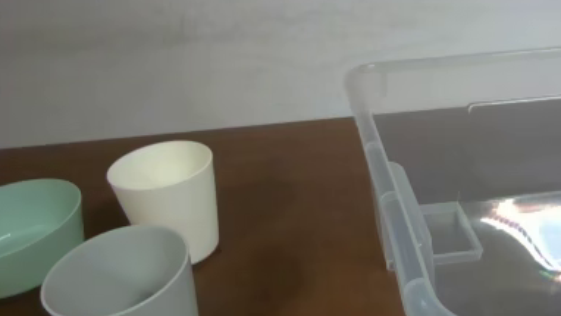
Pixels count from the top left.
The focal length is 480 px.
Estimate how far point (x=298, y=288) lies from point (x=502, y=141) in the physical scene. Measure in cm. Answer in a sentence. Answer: The distance separating point (x=502, y=141) and point (x=298, y=288) is roughly 20.4 centimetres.
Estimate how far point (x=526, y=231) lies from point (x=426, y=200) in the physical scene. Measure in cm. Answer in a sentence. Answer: The distance separating point (x=426, y=200) and point (x=526, y=231) is roughly 8.6 centimetres.
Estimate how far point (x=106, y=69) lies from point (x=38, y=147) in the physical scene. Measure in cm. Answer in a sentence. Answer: The distance separating point (x=38, y=147) and point (x=106, y=69) is roughly 14.2 centimetres.
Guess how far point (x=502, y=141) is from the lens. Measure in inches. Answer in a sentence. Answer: Seen from the camera, point (x=502, y=141) lies at a depth of 14.7 inches.
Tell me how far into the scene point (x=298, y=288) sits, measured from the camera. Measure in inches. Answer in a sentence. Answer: Measured from the camera, point (x=298, y=288) is 13.8 inches away.
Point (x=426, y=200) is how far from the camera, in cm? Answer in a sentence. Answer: The estimated depth of point (x=426, y=200) from the camera is 40.3 centimetres.
